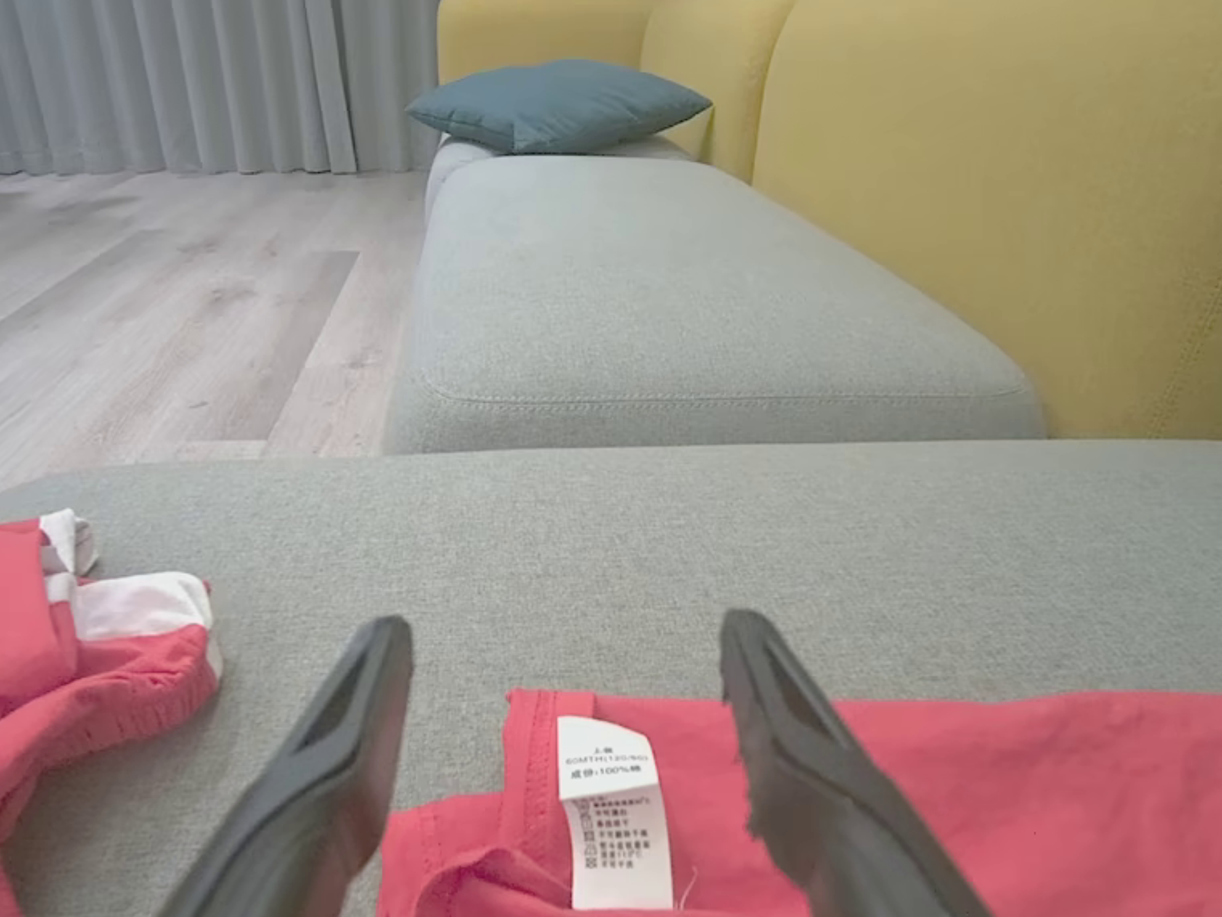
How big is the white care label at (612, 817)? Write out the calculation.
Physical size ≈ 4.8 cm
Opposite edges: (602, 722), (623, 908)
Size in pixels = √((623 − 602)² + (908 − 722)²) = 187 px
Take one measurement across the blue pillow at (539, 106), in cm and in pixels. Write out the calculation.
Physical size ≈ 64.7 cm
Opposite edges: (408, 106), (707, 106)
Size in pixels = 707 − 408 = 299 px
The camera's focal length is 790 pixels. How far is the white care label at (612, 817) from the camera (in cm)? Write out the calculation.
Depth = focal length × physical size / size in pixels = 790 × 4.8 / 187 = 20.3 cm
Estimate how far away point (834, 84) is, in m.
1.15
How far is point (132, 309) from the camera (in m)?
1.80
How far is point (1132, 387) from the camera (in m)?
0.63
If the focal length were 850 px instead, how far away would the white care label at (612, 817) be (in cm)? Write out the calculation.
Depth = focal length × physical size / size in pixels = 850 × 4.8 / 187 = 21.8 cm
